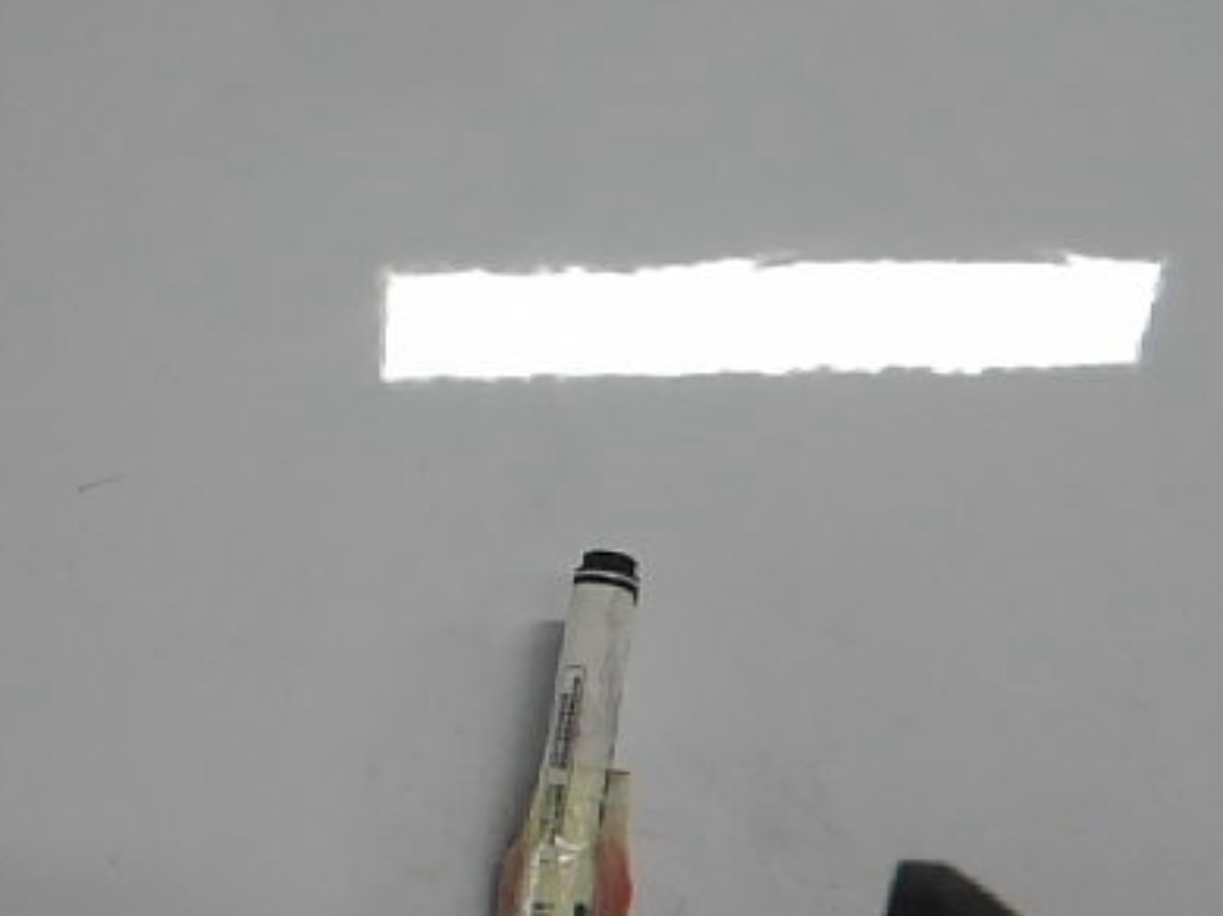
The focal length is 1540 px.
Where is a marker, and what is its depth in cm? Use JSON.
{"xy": [569, 889], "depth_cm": 32.8}
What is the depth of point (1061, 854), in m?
0.367
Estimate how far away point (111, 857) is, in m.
0.348
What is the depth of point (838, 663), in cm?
37.4
